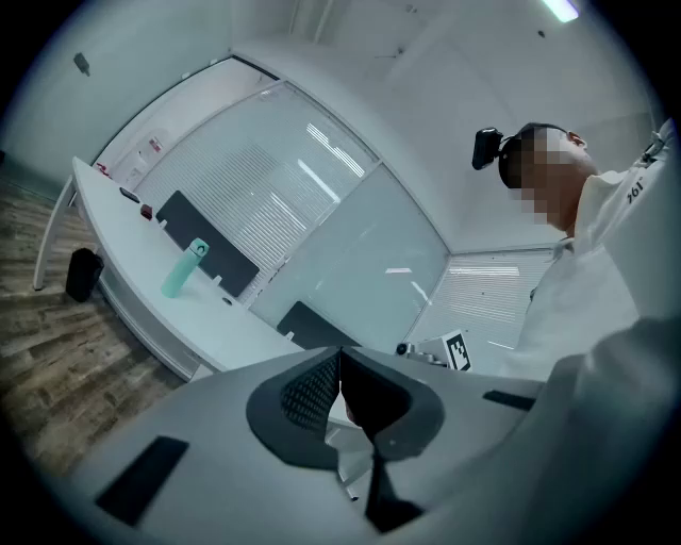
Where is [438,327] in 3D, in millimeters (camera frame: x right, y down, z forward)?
(881, 510, 1257)

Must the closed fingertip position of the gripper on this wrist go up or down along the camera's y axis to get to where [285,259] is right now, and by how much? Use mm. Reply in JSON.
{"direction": "up", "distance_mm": 126}

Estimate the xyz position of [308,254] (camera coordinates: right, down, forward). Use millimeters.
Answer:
(-219, -105, 1081)

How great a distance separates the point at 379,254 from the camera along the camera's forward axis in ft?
4.197

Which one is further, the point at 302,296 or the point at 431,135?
the point at 431,135

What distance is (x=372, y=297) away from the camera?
4.121 ft

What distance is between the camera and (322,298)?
1.114 meters

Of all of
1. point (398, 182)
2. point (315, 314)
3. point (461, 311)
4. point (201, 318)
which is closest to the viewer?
point (201, 318)

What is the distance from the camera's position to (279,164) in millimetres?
1000

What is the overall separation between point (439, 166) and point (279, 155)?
1.784 m

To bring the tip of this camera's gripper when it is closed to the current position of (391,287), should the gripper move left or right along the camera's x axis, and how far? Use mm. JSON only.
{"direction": "right", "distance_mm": 423}

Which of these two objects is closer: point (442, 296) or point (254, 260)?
point (254, 260)

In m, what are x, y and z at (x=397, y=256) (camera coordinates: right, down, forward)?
(0.498, -0.124, 1.345)

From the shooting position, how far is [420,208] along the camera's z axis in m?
1.451

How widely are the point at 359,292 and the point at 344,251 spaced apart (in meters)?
0.328

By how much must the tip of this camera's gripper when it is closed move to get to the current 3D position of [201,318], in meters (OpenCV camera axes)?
(-0.518, 0.126, 0.361)

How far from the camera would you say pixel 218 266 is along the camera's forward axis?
84.8cm

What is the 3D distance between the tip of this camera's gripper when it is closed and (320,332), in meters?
1.043

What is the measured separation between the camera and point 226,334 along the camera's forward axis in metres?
0.521

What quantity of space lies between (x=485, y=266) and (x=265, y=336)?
76.30 inches

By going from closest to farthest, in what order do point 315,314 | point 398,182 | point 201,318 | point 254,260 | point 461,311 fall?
point 201,318 < point 254,260 < point 315,314 < point 461,311 < point 398,182

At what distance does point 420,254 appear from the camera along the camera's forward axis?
1.453m

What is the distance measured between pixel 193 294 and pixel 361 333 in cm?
112.0

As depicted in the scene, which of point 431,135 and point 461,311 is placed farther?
point 431,135

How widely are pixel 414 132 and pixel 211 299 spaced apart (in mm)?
2422

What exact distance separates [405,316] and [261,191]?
1.550 metres

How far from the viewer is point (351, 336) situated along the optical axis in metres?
1.189
